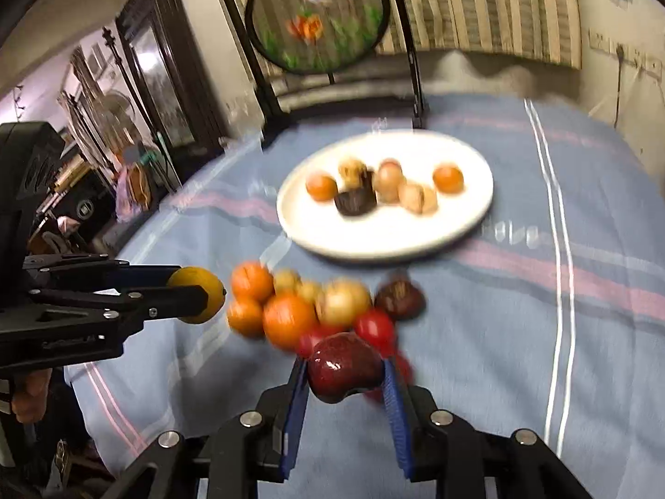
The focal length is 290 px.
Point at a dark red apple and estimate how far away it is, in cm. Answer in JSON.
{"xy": [345, 368], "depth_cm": 10.7}
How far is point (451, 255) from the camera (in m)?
0.255
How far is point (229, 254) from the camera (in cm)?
34.2
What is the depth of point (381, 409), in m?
0.189
